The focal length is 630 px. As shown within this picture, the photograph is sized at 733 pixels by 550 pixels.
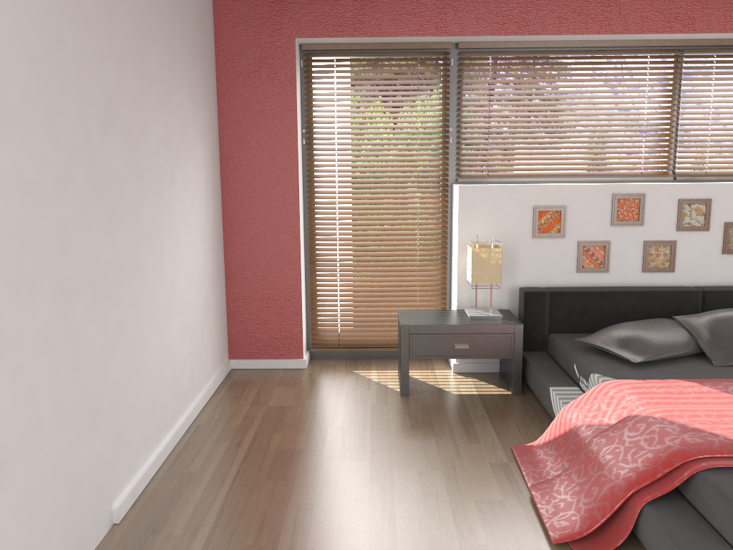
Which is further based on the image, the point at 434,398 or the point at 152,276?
the point at 434,398

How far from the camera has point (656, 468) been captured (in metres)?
2.17

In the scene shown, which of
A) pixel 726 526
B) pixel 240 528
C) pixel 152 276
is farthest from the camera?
pixel 152 276

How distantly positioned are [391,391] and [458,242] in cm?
102

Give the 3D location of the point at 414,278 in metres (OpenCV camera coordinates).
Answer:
(0.32, 0.03, 4.32)

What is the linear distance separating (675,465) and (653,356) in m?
1.17

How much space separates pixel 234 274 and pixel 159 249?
4.13 feet

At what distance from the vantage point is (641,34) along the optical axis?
12.7ft

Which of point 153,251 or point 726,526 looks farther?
point 153,251

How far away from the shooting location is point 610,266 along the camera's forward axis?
400cm

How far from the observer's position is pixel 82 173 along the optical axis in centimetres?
213

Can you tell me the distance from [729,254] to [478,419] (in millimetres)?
2009

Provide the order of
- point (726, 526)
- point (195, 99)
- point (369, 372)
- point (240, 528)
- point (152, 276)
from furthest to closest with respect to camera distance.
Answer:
point (369, 372) > point (195, 99) > point (152, 276) > point (240, 528) > point (726, 526)

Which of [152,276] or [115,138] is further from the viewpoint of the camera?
[152,276]

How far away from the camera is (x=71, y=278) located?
2.06 meters

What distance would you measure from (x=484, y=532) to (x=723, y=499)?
0.79 metres

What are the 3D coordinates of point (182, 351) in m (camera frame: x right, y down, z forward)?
(-0.93, 0.39, 3.22)

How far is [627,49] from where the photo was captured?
13.4 ft

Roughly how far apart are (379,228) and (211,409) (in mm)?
1605

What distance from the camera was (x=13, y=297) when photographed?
172 centimetres

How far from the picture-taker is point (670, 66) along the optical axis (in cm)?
412

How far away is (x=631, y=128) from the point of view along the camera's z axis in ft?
13.6

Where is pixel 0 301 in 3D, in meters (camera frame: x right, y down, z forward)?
(-0.96, 0.07, 1.66)
